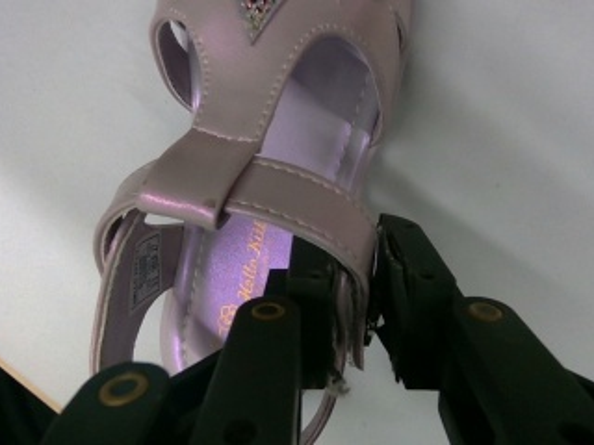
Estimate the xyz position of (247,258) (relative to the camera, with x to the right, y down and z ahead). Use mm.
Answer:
(-15, 11, 128)

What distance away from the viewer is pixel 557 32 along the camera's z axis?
0.405ft

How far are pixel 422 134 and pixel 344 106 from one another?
0.107ft

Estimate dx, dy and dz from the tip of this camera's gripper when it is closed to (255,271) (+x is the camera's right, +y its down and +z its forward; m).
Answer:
(-0.028, 0.009, 0.017)

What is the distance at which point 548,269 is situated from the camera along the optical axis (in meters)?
0.131

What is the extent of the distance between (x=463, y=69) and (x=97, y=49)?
12.5 centimetres

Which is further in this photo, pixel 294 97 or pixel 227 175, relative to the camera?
pixel 294 97

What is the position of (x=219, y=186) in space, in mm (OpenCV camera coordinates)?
(-14, -7, 76)

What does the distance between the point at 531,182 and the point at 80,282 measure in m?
0.164

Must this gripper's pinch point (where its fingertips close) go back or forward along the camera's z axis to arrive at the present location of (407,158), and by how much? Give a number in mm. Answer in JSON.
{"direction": "forward", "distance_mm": 22}

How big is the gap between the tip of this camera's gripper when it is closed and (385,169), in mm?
34

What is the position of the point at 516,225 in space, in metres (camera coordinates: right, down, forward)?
(0.074, 0.001, 0.131)

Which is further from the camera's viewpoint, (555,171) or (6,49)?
(6,49)

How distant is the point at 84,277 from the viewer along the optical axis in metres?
0.154

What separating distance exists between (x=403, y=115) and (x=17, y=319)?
16.2 cm

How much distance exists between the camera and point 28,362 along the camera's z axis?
160 mm

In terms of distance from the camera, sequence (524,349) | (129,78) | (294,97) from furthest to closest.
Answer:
(129,78) → (294,97) → (524,349)

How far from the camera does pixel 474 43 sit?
12.7cm

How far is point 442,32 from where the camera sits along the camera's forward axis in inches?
5.05

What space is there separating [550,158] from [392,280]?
0.282ft

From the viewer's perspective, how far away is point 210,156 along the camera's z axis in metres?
0.080

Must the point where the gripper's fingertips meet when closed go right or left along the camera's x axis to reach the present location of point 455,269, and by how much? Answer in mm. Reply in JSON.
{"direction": "right", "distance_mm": 39}

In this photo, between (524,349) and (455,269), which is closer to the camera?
(524,349)

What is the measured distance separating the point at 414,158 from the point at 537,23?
57mm

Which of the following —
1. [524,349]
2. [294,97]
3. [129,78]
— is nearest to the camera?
[524,349]

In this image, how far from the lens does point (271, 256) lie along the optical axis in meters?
0.126

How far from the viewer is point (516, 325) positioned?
2.53 inches
